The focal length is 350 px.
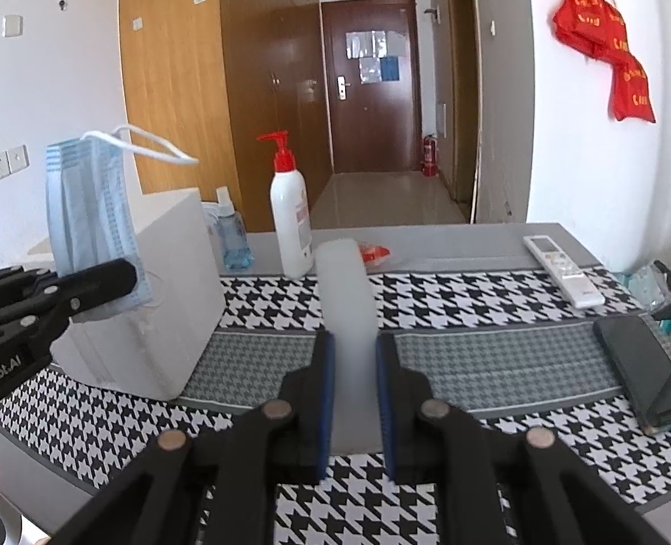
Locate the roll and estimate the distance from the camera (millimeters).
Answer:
(345, 320), 130 millimeters

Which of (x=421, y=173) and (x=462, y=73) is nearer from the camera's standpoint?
(x=462, y=73)

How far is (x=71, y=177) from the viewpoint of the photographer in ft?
0.383

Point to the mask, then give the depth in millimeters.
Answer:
(90,218), 131 millimeters

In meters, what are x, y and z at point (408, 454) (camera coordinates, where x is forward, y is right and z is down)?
(0.070, 0.016, 0.042)

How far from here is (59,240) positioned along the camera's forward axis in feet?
0.398

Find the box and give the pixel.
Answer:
(173, 298)

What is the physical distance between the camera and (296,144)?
2.432 metres

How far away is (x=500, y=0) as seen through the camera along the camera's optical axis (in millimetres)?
1122

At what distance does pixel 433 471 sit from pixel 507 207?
1.710m

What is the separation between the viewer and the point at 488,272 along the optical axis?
0.450 m

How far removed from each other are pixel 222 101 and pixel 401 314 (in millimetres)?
1354

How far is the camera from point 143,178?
1565mm

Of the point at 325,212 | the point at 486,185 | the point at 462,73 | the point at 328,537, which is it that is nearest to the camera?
the point at 328,537

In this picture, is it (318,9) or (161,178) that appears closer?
(161,178)

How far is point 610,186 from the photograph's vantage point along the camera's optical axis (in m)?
1.145

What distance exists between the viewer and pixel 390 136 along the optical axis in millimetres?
3645

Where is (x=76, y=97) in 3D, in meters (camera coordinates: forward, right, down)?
(1.034, -1.130, -0.720)

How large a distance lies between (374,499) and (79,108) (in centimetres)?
166.4

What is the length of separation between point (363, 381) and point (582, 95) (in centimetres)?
149.6
